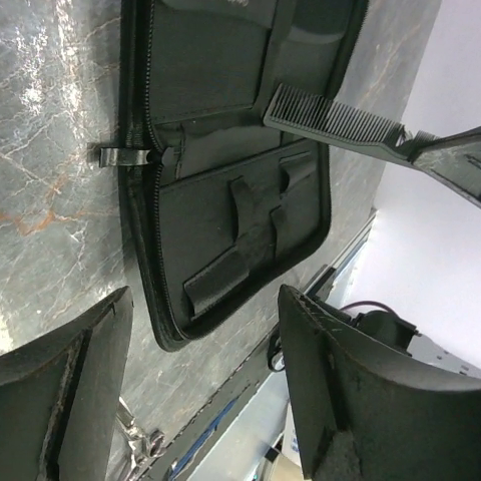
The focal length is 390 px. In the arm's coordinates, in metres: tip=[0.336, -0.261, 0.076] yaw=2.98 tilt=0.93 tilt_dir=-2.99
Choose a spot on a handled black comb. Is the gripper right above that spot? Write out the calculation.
Handled black comb: at (478, 162)
Going straight down, the gripper lands at: (90, 228)
Gap right in the image ≈ 0.241 m
Gap up in the image ≈ -0.017 m, ignoring height (the point only appears above the landing spot because of the viewpoint)
Image right, in the arm's axes = (cos(yaw), sin(yaw)) = (cos(2.98), sin(2.98)) = (-0.987, 0.161)
Image up, in the arm's axes = (-sin(yaw), cos(yaw)) = (-0.161, -0.987)
Move = gap right · image right + gap up · image up = 0.241 · (-0.987, 0.161) + (-0.017) · (-0.161, -0.987) = (-0.235, 0.056) m
New position = tip + move = (0.336, -0.261) + (-0.235, 0.056) = (0.101, -0.205) m
Length of the move = √((-0.235)² + 0.056²) = 0.242 m
Lined up (within 0.02 m)? 0.242 ≥ 0.02, so no
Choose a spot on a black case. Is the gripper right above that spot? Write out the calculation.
Black case: at (228, 199)
Going straight down, the gripper lands at: (90, 228)
Gap right in the image ≈ 0.084 m
Gap up in the image ≈ -0.016 m, ignoring height (the point only appears above the landing spot because of the viewpoint)
Image right, in the arm's axes = (cos(yaw), sin(yaw)) = (cos(2.98), sin(2.98)) = (-0.987, 0.161)
Image up, in the arm's axes = (-sin(yaw), cos(yaw)) = (-0.161, -0.987)
Move = gap right · image right + gap up · image up = 0.084 · (-0.987, 0.161) + (-0.016) · (-0.161, -0.987) = (-0.080, 0.029) m
New position = tip + move = (0.336, -0.261) + (-0.080, 0.029) = (0.256, -0.232) m
Length of the move = √((-0.080)² + 0.029²) = 0.085 m
Lined up (within 0.02 m)? 0.085 ≥ 0.02, so no
